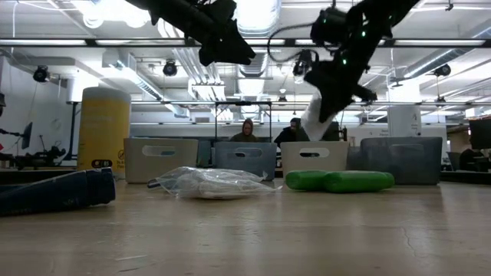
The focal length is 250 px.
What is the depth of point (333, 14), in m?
0.516
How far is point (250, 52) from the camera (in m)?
0.510
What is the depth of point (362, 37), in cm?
47.8
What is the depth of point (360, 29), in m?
0.480
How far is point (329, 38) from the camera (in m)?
0.519
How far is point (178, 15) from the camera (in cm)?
48.2
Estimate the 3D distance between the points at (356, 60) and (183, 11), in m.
0.347
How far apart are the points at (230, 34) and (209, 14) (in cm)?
5.8
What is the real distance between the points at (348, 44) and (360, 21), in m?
0.054
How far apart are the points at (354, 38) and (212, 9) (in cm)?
28.3
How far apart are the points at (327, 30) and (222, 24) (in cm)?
22.5
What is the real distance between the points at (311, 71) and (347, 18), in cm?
13.3
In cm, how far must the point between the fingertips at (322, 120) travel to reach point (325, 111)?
3.0
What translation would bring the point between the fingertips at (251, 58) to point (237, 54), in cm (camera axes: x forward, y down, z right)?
1.4, -1.5, -3.0
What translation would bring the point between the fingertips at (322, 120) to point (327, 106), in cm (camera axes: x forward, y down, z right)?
-2.9, -2.8, 0.1
